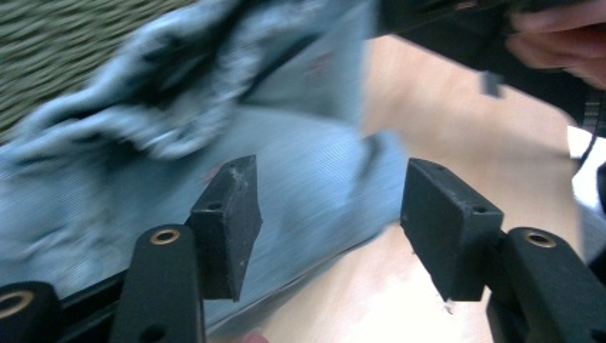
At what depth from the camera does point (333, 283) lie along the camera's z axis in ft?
0.634

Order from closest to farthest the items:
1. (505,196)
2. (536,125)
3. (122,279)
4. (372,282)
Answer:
(122,279)
(372,282)
(505,196)
(536,125)

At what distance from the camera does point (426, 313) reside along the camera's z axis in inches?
7.52

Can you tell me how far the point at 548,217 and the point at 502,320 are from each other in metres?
0.243

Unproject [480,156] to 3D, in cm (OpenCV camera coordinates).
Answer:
(16.0, -1.4, 27.8)

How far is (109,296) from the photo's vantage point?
2.60 inches

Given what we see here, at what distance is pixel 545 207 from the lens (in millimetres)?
255

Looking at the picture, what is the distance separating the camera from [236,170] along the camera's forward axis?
0.096m

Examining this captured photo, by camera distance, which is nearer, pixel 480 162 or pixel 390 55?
pixel 480 162

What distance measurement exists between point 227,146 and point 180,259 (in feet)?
0.340

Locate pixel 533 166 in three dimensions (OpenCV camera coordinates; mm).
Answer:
(211, -5, 282)

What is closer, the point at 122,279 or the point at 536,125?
the point at 122,279

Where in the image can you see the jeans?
(215, 135)

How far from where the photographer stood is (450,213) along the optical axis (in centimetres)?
7.9

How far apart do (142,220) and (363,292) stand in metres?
0.136

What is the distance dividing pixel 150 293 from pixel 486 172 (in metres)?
0.284

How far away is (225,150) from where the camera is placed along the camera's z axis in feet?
0.527

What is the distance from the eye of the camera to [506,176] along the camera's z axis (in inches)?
10.58
